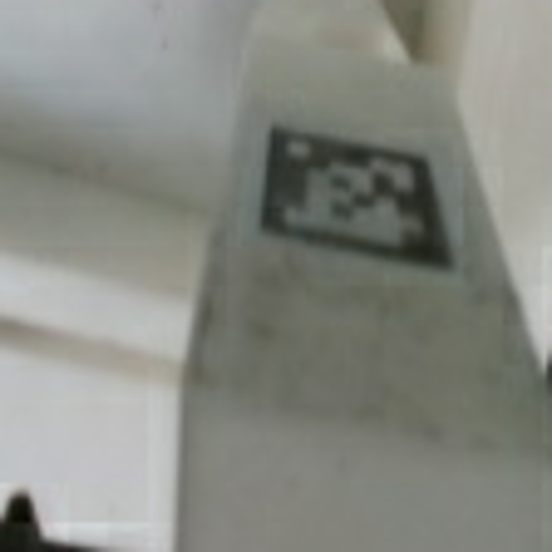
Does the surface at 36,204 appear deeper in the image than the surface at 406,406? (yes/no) yes
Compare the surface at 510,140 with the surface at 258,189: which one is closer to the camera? surface at 258,189
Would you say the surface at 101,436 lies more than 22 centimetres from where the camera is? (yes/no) no
